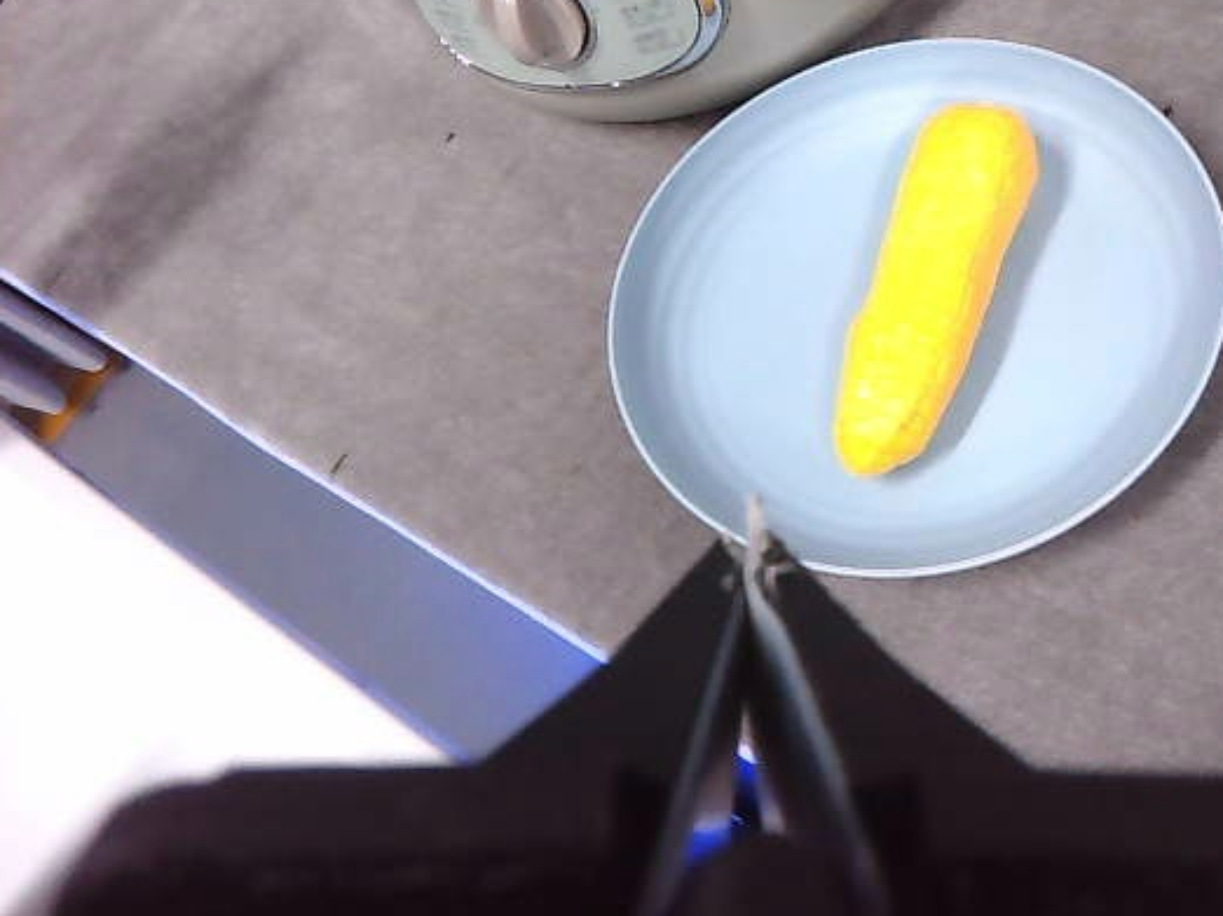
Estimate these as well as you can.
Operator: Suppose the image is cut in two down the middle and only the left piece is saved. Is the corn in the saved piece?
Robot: No
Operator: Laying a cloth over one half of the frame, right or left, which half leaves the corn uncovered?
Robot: Left
